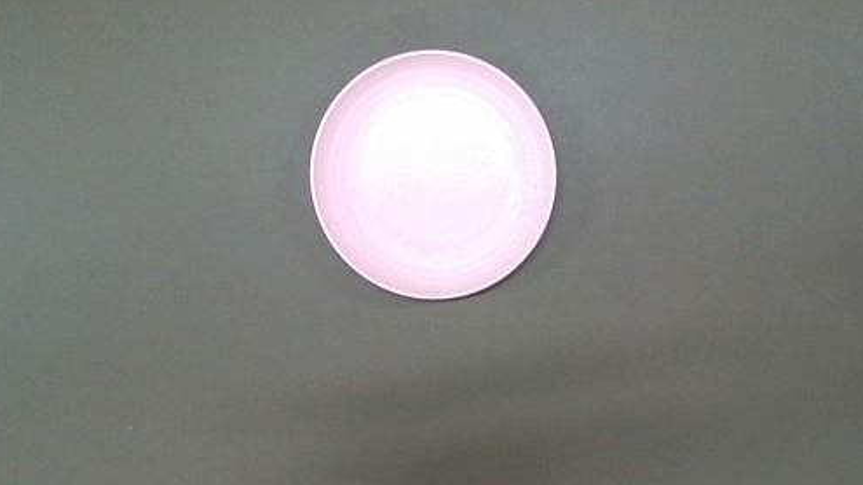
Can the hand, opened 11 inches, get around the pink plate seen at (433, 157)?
Yes.
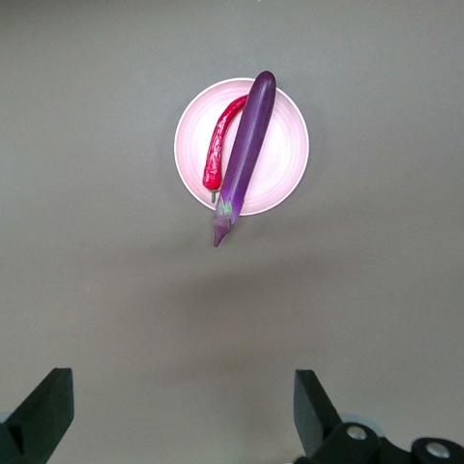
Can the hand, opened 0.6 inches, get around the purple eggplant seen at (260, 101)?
No.
